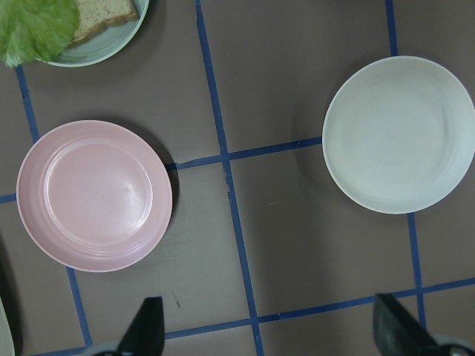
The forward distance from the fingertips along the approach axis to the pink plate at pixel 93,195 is 31 cm.
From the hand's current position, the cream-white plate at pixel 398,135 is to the right.
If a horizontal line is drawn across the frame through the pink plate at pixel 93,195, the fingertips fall below it.
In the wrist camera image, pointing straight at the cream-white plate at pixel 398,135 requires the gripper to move up.
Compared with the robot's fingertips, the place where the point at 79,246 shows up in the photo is higher.
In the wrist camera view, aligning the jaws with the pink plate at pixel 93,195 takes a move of 21 cm to the left and 0 cm up.
